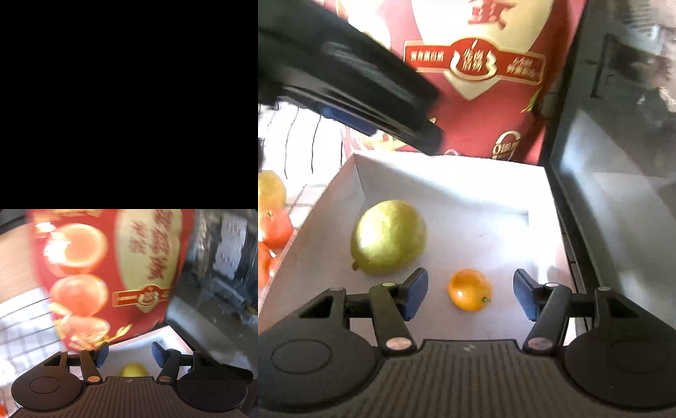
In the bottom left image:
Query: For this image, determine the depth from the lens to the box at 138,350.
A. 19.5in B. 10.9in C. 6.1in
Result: B
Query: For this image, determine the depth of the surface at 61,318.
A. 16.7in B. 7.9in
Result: B
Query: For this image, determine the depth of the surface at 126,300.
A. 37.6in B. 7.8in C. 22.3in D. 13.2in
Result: B
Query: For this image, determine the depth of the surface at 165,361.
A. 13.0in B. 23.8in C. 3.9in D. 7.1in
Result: C
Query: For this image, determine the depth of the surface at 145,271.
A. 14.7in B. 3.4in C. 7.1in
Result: C
